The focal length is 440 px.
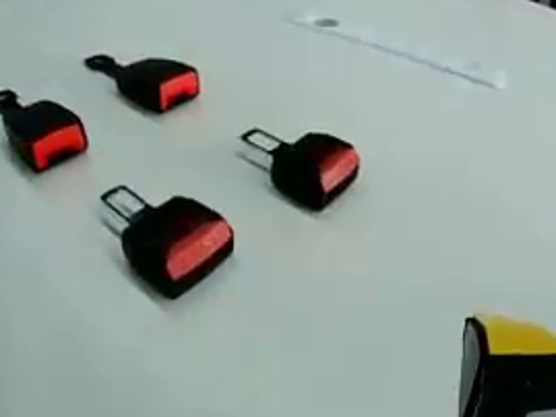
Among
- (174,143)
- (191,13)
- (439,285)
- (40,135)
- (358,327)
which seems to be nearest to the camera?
(358,327)

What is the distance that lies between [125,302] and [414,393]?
15.8cm

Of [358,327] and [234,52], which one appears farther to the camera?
[234,52]

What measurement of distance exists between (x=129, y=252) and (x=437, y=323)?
17.6cm

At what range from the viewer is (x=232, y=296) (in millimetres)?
237

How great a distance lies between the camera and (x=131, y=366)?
7.73 inches

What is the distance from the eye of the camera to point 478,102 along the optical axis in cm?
44.5

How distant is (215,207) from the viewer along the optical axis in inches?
11.28

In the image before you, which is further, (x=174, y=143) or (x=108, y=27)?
(x=108, y=27)

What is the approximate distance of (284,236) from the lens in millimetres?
274

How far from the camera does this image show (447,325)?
0.761ft

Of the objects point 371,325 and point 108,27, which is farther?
point 108,27

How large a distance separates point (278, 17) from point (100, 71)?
0.957 feet

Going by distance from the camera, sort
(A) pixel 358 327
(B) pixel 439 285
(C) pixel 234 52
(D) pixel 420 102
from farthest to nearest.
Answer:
1. (C) pixel 234 52
2. (D) pixel 420 102
3. (B) pixel 439 285
4. (A) pixel 358 327

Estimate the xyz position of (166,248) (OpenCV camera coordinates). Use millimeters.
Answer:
(-57, 22, 222)

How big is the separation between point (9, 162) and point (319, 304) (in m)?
0.26

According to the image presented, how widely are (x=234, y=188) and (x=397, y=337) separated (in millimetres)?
149

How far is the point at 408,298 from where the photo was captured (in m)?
0.25

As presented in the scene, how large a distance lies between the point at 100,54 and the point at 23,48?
0.12 meters

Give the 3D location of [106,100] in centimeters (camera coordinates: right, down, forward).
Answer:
(-16.1, -10.1, 38.2)

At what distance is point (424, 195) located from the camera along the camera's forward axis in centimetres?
31.7

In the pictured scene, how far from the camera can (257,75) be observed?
0.45 m

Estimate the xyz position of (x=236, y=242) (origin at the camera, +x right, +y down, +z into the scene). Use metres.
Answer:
(-0.025, 0.021, 0.265)
